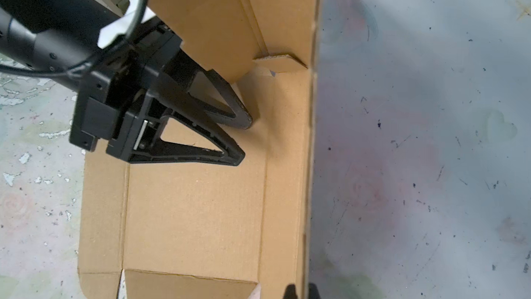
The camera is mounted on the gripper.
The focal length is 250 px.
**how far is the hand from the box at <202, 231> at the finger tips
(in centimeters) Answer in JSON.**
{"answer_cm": 16.7}

